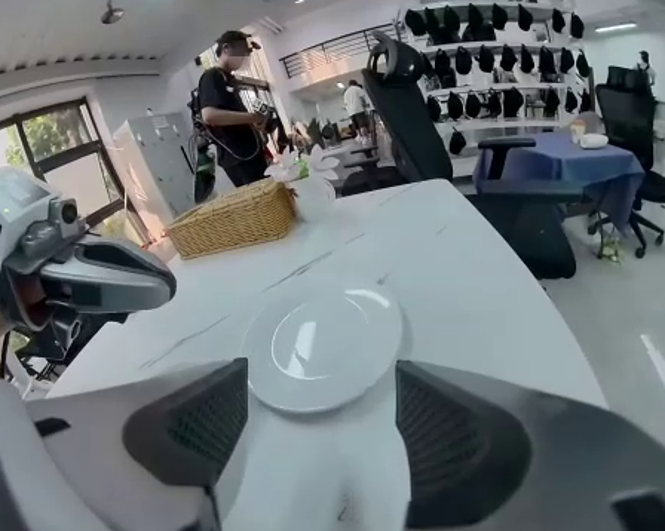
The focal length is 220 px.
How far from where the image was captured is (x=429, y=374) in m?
0.075

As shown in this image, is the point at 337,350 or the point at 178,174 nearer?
the point at 337,350

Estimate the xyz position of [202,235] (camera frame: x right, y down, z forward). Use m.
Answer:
(-0.286, -0.066, 0.447)

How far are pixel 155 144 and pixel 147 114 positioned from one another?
15.61 inches

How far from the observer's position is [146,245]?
7.720 feet

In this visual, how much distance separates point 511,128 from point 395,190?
2.627 meters

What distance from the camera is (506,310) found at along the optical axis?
0.174m

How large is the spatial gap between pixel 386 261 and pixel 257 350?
18.4cm

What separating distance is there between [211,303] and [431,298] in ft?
0.974

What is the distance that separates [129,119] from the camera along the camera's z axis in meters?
1.608

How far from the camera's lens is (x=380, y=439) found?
0.415 ft

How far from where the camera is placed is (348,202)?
0.492m

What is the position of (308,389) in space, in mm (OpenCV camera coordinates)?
(-19, 101, 169)

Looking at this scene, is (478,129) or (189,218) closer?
(189,218)

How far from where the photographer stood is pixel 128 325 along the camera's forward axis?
316mm

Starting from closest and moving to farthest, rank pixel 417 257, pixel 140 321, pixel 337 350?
pixel 337 350 < pixel 417 257 < pixel 140 321

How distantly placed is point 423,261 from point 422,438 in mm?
219

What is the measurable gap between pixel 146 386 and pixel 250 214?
0.389 metres

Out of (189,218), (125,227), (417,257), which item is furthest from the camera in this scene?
(125,227)

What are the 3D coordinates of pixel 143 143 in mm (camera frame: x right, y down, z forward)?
(-2090, -1349, 1807)

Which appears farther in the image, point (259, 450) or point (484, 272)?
point (484, 272)

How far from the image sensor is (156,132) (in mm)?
1957

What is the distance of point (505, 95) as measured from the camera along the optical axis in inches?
63.49
